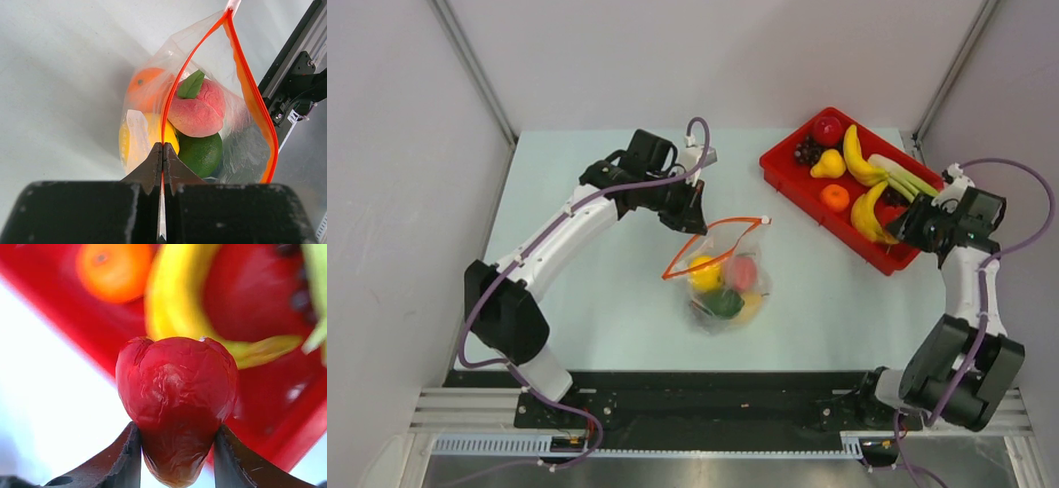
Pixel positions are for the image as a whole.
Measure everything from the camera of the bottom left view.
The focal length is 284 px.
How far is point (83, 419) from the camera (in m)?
0.344
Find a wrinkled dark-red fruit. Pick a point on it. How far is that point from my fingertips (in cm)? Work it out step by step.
Where the fingertips would meet: at (179, 426), depth: about 14.9 cm
Wrinkled dark-red fruit: at (176, 382), depth: about 10.6 cm
Ahead = object depth - fingertip depth = 10.6 - 14.9 = -4.3 cm
Right of the fingertips: about -0.1 cm
Down from the fingertips: about -2.1 cm
Straight-line distance = sqrt(ahead^2 + right^2 + down^2) = sqrt((-4.3)^2 + (-0.1)^2 + (-2.1)^2) = 4.8 cm
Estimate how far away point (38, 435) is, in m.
0.375
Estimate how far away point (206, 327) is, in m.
0.239
